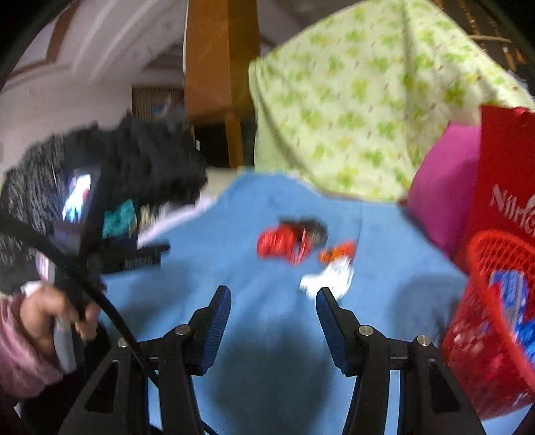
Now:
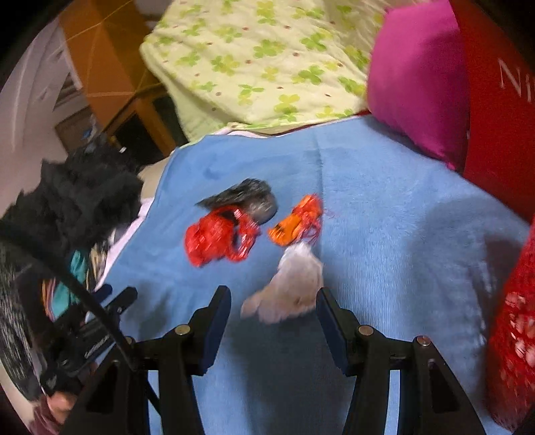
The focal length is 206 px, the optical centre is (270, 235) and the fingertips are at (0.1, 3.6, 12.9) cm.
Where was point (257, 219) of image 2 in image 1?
[314, 242]
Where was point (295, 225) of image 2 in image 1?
[337, 254]
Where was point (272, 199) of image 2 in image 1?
[326, 234]
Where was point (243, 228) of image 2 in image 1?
[304, 244]
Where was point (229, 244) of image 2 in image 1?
[291, 252]
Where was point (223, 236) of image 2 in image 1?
[291, 244]
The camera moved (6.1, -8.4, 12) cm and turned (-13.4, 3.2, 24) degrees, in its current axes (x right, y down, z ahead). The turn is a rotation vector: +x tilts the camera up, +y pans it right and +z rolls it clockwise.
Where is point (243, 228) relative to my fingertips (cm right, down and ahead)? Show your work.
Match in image 1: (304, 244)
Lens distortion: small
With the camera's turn undone = (304, 244) rotated by (13.4, -3.2, -24) degrees = (284, 184)
Disparity in y = 184 - 228 = -44 px
Pixels from centre = 184 - 235 = -51 px
Depth = (focal length * move down - pixels from centre * move ahead) / disparity = (206 * (-8.4) - (-51) * 12) / (-44) = (-1730.4 - (-612)) / (-44) = -1118.4 / (-44) = 25.4 cm
Right of the camera: about -3.5 cm
Down from the camera: about -0.8 cm
From the fingertips = (right, down, depth) - fingertips = (-3.5, -0.8, 25.4) - (0.1, 3.6, 12.9) = (-3.6, -4.4, 12.5) cm
Would the fingertips close on that exact spot? no
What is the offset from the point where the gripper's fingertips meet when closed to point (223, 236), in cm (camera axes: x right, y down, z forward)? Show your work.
Match in image 1: (291, 244)
Lens distortion: small
With the camera's turn undone = (291, 244) rotated by (13.4, -3.2, -24) degrees = (272, 190)
Disparity in x = 272 - 223 = 49 px
Pixels from centre = 272 - 270 = 2 px
Depth = (focal length * move right - pixels from centre * move ahead) / disparity = (206 * 6.1 - 2 * 12) / 49 = (1256.6 - 24) / 49 = 1232.6 / 49 = 25.2 cm
Right of the camera = (x - centre x) * depth / focal length = (223 - 270) * 25.2 / 206 = -5.7 cm
Down from the camera = (y - centre y) * depth / focal length = (236 - 235) * 25.2 / 206 = 0.1 cm
From the fingertips = (right, down, depth) - fingertips = (-5.7, 0.1, 25.2) - (0.1, 3.6, 12.9) = (-5.8, -3.5, 12.3) cm
Would the fingertips close on that exact spot? no
